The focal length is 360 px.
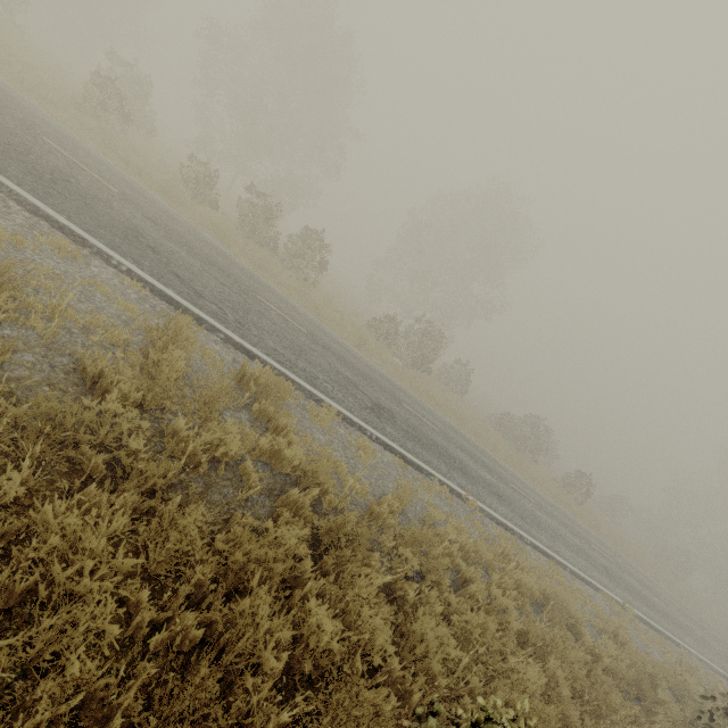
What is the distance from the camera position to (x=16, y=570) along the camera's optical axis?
2213 millimetres

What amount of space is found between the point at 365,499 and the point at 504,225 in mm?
34559

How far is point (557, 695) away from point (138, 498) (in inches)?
231

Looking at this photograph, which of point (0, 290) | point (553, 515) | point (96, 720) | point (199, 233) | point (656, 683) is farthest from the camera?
point (553, 515)

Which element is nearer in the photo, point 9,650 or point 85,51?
point 9,650

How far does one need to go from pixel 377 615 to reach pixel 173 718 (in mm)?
2289

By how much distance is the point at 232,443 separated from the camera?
4.00 meters

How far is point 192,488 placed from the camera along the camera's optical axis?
3648mm

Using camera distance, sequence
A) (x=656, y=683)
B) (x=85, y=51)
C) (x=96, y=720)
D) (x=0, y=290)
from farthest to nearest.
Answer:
1. (x=85, y=51)
2. (x=656, y=683)
3. (x=0, y=290)
4. (x=96, y=720)

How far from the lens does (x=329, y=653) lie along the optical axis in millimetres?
3104

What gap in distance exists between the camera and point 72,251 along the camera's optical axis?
5598mm

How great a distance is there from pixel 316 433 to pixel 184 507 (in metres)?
3.14

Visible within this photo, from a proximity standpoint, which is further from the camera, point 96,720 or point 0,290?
point 0,290

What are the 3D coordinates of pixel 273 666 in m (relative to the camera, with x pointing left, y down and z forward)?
(0.59, 1.99, 2.39)

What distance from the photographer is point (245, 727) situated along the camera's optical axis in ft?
8.11

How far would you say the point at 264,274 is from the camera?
15.6m

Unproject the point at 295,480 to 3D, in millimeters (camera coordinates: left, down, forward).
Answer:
(939, 1590, 4965)

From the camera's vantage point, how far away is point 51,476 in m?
2.98

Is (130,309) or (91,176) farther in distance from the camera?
(91,176)

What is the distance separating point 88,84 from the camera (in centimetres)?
1505

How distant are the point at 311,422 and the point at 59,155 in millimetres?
8404
